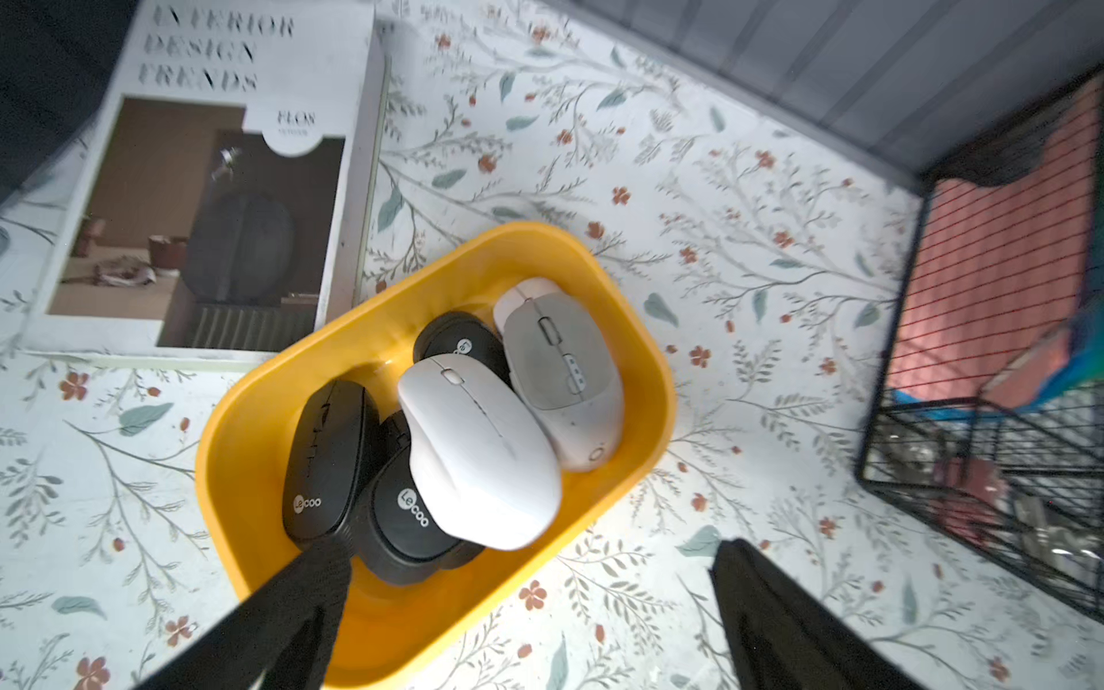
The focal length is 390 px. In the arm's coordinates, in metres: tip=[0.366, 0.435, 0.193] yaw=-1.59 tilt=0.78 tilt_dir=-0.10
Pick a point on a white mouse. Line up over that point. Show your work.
White mouse: at (485, 470)
Spot straight below the gripper: (522, 517)
Offset right in the image ≈ -0.018 m
Offset up in the image ≈ 0.021 m
Image right, in the arm's axes = (cos(yaw), sin(yaw)) = (cos(-1.59), sin(-1.59)) = (-0.019, -1.000)
Image up, in the arm's axes = (-sin(yaw), cos(yaw)) = (1.000, -0.019)
Move = offset right × image right + offset up × image up = -0.018 × (-0.019, -1.000) + 0.021 × (1.000, -0.019) = (0.021, 0.018) m
Goal = tip + move = (0.366, 0.435) + (0.021, 0.018) = (0.387, 0.453) m
Length of the move = √(0.021² + 0.018²) = 0.028 m
Lined up before moving (within 0.02 m)? 0.028 ≥ 0.02, so no
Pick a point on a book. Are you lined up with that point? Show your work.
Book: at (204, 262)
Spot straight below the gripper: (522, 517)
Offset right in the image ≈ -0.205 m
Offset up in the image ≈ 0.138 m
Image right, in the arm's axes = (cos(yaw), sin(yaw)) = (cos(-1.59), sin(-1.59)) = (-0.019, -1.000)
Image up, in the arm's axes = (-sin(yaw), cos(yaw)) = (1.000, -0.019)
Move = offset right × image right + offset up × image up = -0.205 × (-0.019, -1.000) + 0.138 × (1.000, -0.019) = (0.142, 0.202) m
Goal = tip + move = (0.366, 0.435) + (0.142, 0.202) = (0.508, 0.637) m
Length of the move = √(0.142² + 0.202²) = 0.247 m
Lined up (within 0.02 m)? 0.247 ≥ 0.02, so no
